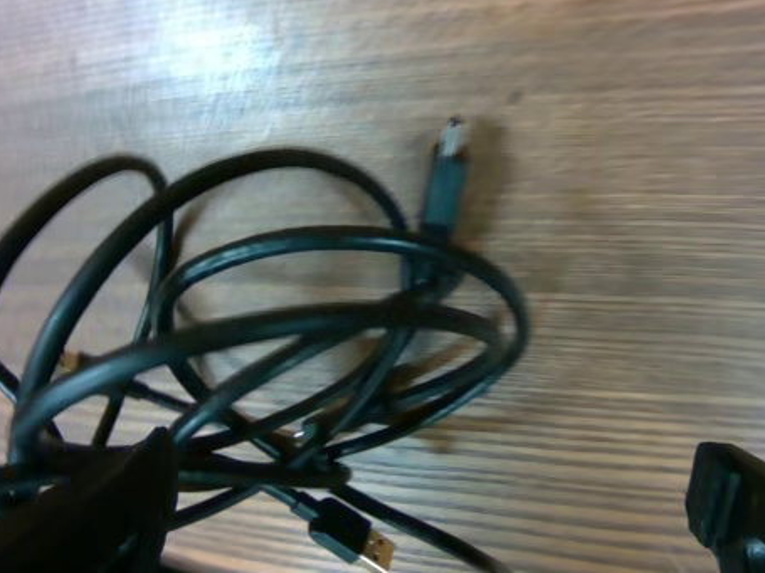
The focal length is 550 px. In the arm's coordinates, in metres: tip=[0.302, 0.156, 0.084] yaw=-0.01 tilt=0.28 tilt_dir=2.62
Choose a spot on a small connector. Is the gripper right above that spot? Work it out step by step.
Small connector: pixel (343, 533)
Spot straight below the gripper: (512, 291)
Offset right in the picture ≈ -0.050 m
Offset up in the picture ≈ -0.082 m
Picture right, in the arm's axes = (cos(yaw), sin(yaw)) = (cos(-0.01), sin(-0.01)) = (1.000, -0.010)
Picture up, in the arm's axes = (-sin(yaw), cos(yaw)) = (0.010, 1.000)
Move = offset right × picture right + offset up × picture up = -0.050 × (1.000, -0.010) + (-0.082) × (0.010, 1.000) = (-0.051, -0.082) m
New position = tip + move = (0.302, 0.156) + (-0.051, -0.082) = (0.251, 0.074) m
Distance to move = √((-0.051)² + (-0.082)²) = 0.097 m
Lined up (within 0.02 m)? 0.097 ≥ 0.02, so no
